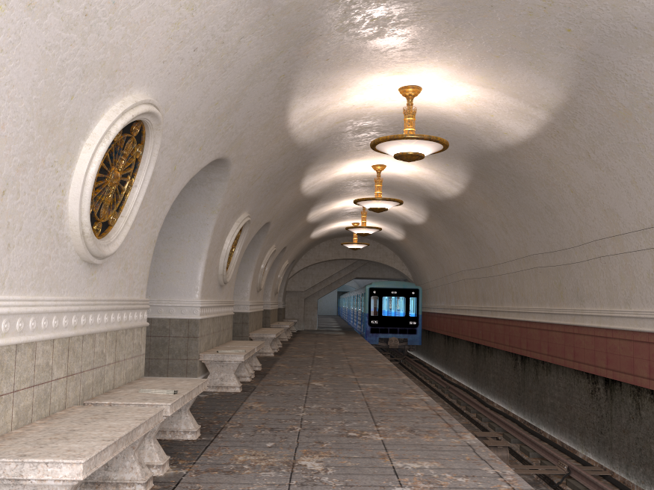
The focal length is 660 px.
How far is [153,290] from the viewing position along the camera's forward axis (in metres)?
8.97

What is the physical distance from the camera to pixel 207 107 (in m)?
5.92

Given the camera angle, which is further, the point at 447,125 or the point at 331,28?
the point at 447,125

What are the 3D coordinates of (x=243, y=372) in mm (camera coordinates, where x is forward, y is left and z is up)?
(10195, 1286, -1959)

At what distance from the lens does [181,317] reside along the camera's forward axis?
892 centimetres

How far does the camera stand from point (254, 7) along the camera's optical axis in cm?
501

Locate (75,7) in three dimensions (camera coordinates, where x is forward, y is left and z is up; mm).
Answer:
(3301, 1242, 1174)

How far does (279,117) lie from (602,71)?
360 cm

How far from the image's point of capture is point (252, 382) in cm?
1001

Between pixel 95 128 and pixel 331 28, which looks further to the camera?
pixel 331 28

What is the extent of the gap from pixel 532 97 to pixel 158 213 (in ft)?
14.9

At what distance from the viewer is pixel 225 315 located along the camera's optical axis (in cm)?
1117

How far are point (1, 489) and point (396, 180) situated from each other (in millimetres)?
12345

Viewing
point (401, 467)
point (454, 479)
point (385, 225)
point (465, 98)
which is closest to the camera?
point (454, 479)

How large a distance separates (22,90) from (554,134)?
6704 mm

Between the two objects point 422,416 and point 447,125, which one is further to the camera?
point 447,125

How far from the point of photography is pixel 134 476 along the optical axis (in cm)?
420

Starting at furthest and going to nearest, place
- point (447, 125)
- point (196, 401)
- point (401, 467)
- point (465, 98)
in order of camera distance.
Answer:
point (447, 125)
point (465, 98)
point (196, 401)
point (401, 467)

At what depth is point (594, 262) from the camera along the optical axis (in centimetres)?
934

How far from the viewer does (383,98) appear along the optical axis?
8919 mm

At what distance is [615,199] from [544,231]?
278 cm

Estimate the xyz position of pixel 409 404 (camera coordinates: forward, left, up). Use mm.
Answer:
(8180, -1027, -1974)

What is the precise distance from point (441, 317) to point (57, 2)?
19.8 metres
